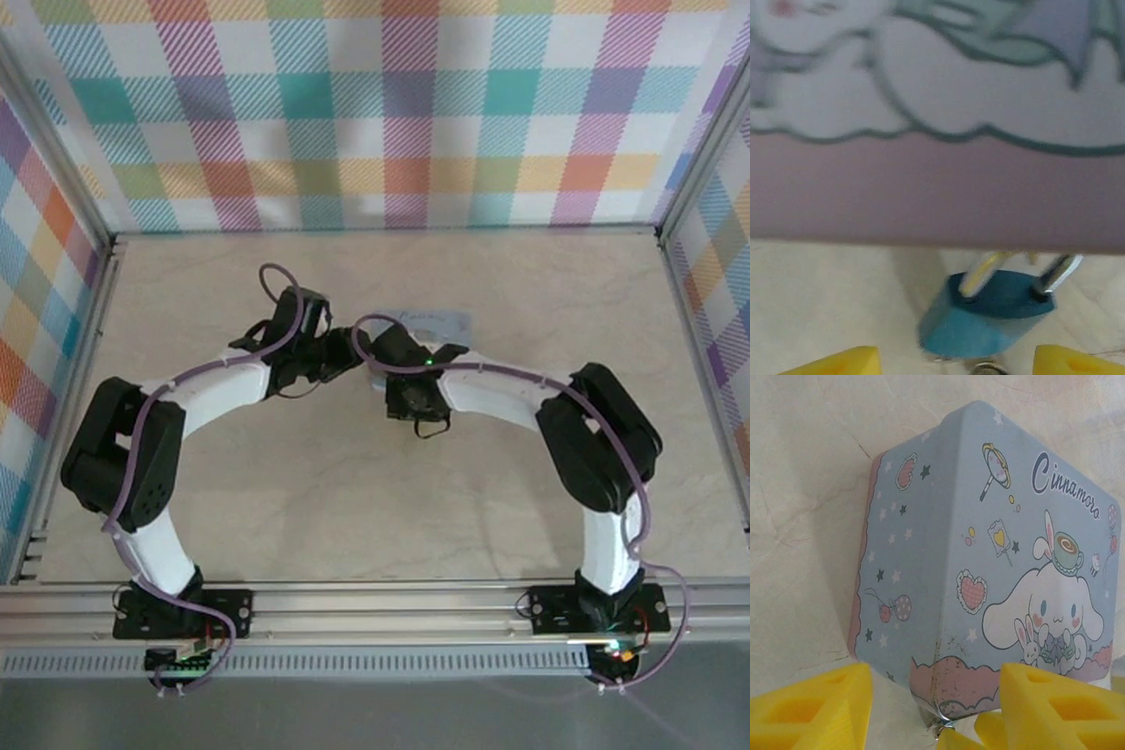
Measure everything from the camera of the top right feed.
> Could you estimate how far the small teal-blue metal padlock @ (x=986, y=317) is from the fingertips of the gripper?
The distance separating the small teal-blue metal padlock @ (x=986, y=317) from the fingertips is 0.015 metres.
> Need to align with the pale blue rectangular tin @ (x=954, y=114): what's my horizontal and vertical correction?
Aiming the tool tip at the pale blue rectangular tin @ (x=954, y=114) without moving forward requires 0.001 metres left and 0.063 metres up.
